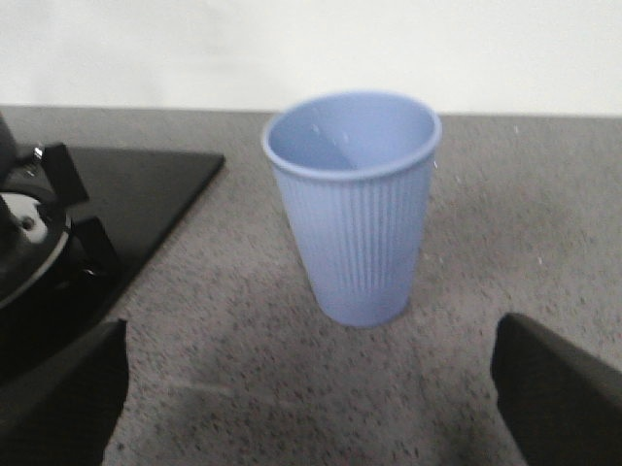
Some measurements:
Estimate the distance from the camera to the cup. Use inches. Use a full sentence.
The range from the camera to the cup is 10.2 inches.
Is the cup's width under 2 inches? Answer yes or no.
no
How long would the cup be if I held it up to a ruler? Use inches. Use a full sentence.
At full length, the cup measures close to 4.5 inches.
